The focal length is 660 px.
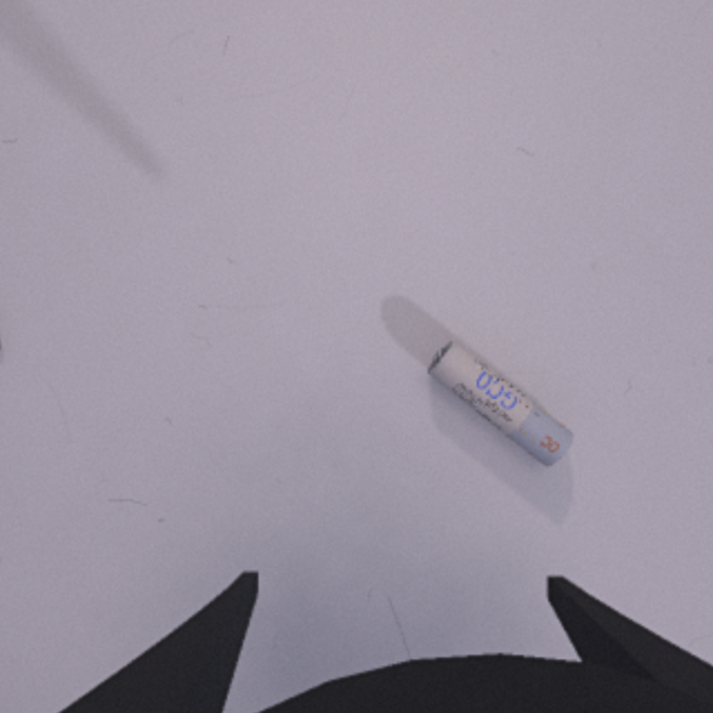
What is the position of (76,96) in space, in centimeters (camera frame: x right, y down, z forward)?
(-9.6, -9.0, 22.2)

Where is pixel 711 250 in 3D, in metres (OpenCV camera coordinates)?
(0.120, -0.036, 0.224)

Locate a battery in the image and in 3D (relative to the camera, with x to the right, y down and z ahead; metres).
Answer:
(500,404), at (0.046, 0.015, 0.214)

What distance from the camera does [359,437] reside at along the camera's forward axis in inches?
9.04

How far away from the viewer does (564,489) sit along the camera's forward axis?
230mm

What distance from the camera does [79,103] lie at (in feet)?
0.729

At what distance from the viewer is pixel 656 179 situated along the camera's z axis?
222 mm

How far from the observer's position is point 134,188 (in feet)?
0.735

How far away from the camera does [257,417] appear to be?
0.229m

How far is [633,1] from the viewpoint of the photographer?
0.716ft

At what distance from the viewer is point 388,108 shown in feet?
0.727
